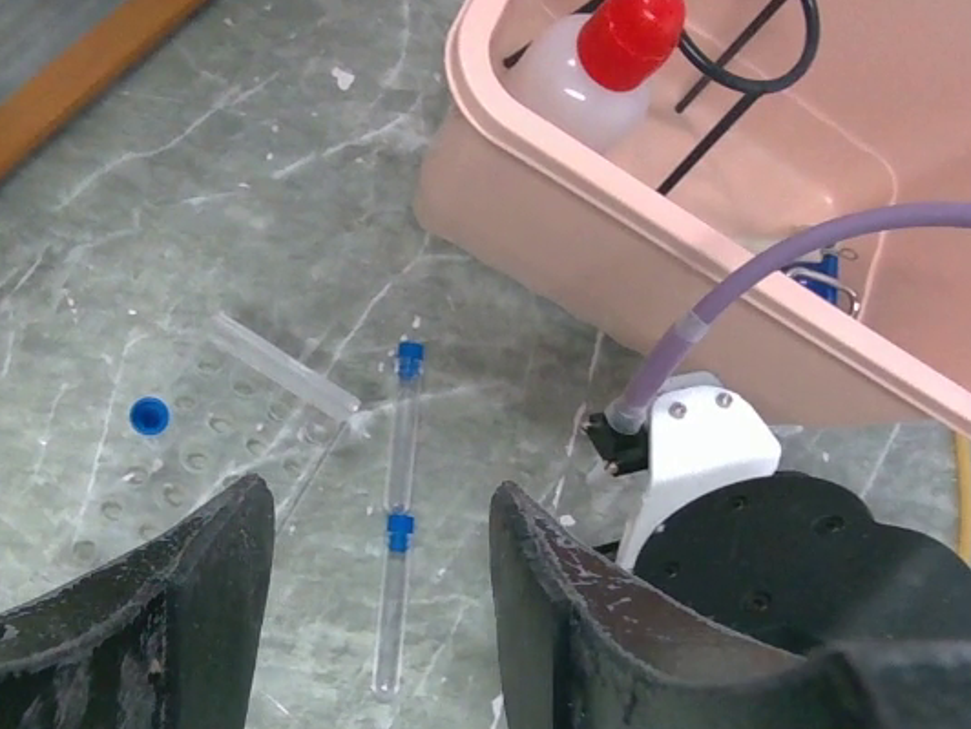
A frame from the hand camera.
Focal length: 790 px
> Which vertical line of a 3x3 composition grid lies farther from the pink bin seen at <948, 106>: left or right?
Left.
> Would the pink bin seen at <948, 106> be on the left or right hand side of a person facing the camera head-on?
Left.
